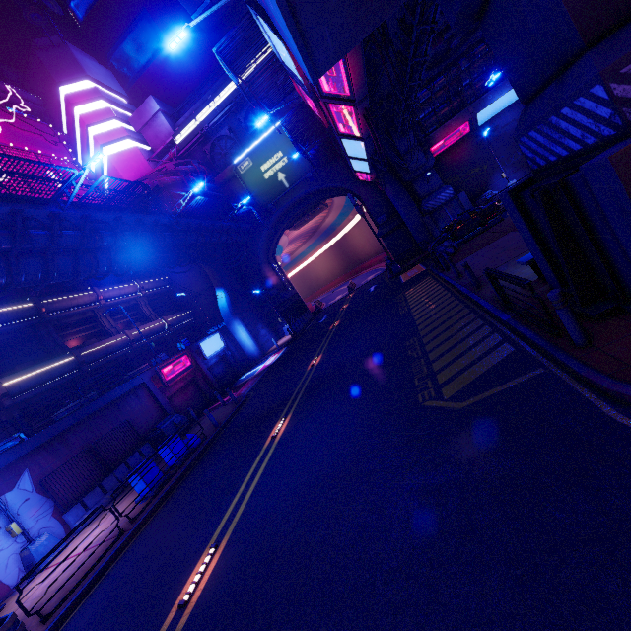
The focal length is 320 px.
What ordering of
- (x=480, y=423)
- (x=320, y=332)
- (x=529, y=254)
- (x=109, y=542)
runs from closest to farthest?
(x=480, y=423), (x=529, y=254), (x=109, y=542), (x=320, y=332)

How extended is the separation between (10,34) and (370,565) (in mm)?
66889

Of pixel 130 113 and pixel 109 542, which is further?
pixel 130 113

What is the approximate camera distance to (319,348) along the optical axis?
19.4 metres

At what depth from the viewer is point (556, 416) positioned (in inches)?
184

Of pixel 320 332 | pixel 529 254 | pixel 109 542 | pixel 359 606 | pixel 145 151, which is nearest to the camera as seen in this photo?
pixel 359 606

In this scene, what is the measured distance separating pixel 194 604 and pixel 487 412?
627 centimetres

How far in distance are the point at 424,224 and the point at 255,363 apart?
20550mm

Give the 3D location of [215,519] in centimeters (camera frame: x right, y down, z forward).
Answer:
(-254, 518, 802)

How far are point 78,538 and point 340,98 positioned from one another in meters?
20.8

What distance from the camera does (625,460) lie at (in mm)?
3578

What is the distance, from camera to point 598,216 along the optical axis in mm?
5027

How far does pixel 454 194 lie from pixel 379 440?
27.8 metres

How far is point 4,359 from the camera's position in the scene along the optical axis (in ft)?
67.4

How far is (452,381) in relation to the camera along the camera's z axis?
7.22m

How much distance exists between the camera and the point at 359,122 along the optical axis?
14.6 meters

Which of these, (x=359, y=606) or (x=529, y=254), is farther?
(x=529, y=254)

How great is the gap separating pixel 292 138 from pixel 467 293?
16702mm

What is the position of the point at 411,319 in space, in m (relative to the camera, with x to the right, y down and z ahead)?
(4.07, 0.19, 13.36)

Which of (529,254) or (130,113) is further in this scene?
(130,113)

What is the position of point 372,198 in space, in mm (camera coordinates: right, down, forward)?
(5730, -11809, 31891)

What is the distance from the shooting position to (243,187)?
34.2 metres

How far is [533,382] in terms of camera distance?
560 cm
